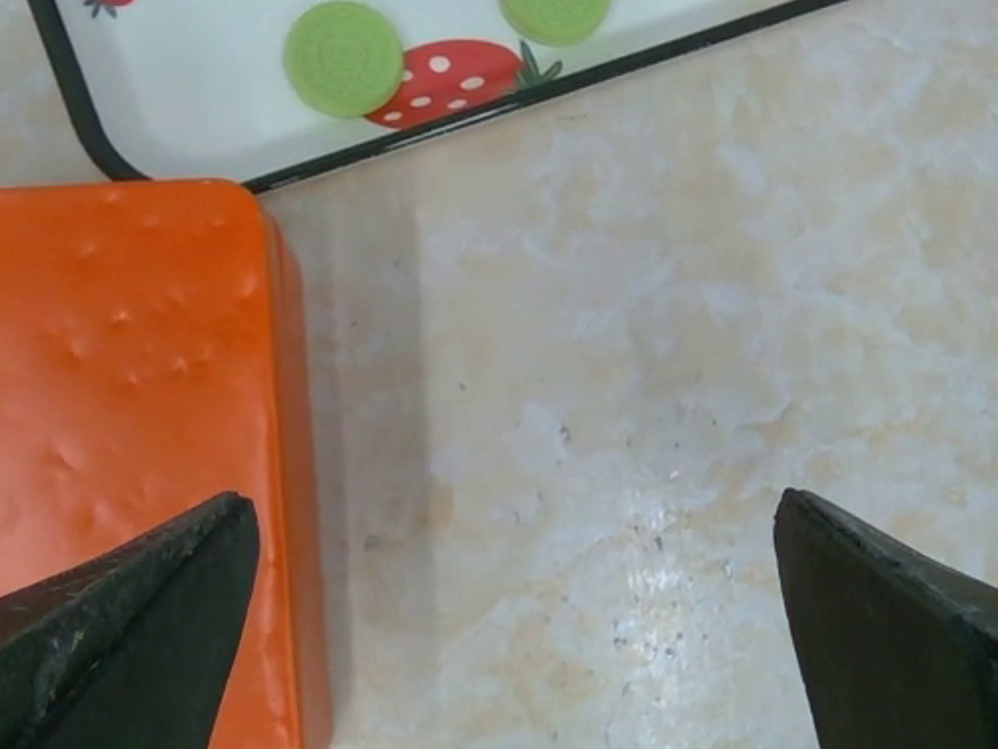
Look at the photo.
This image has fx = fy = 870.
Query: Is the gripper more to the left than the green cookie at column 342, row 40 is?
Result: no
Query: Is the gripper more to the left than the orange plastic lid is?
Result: no
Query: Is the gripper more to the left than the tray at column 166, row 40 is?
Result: no
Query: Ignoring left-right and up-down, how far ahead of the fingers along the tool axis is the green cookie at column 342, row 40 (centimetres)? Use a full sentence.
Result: Along the tool axis, the green cookie at column 342, row 40 sits beyond the tool tip by 24.0 centimetres.
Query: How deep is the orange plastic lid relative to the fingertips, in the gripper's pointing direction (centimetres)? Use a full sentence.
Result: The along-axis distance from the fingertips to the orange plastic lid works out to 8.6 centimetres.
